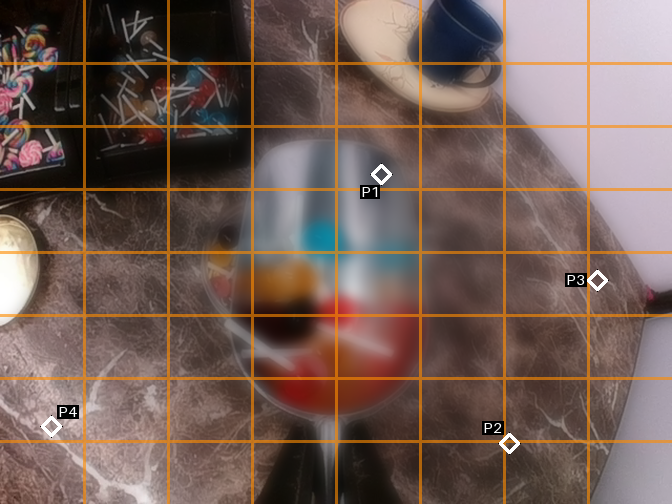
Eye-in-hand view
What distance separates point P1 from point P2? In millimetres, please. 292 millimetres.
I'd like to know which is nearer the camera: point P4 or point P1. Point P1.
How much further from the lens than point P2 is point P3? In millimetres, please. 112 millimetres.
